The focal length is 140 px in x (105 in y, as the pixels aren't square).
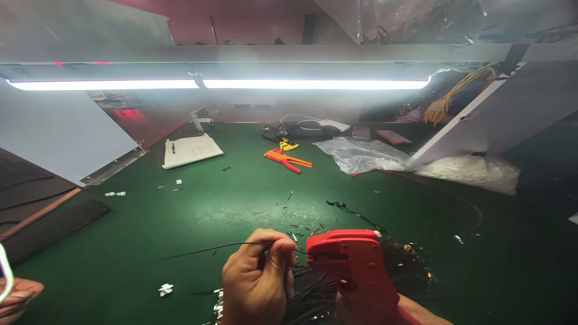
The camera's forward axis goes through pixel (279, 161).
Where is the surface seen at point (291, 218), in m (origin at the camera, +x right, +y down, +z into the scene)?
(0.027, 0.170, 0.318)

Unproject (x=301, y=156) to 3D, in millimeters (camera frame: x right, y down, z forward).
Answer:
(82, -22, 517)

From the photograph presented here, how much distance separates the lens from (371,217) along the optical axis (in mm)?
317

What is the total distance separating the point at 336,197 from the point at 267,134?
1.605 feet

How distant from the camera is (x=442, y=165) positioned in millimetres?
409

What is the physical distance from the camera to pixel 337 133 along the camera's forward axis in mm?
645

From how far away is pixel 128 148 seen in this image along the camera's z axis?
514 millimetres

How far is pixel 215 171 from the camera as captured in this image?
46.0cm

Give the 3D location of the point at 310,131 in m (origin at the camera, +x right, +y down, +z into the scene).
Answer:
(0.148, -0.186, 0.679)

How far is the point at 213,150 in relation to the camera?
544mm

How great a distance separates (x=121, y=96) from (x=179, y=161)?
618.2 centimetres

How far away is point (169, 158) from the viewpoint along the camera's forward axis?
506 mm

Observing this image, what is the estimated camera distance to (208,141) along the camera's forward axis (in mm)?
619

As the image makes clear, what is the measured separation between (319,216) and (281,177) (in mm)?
171

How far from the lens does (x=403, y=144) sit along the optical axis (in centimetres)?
63.6

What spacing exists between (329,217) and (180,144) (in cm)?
66.4

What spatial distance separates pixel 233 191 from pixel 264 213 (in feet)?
0.393

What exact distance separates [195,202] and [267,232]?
11.61 inches
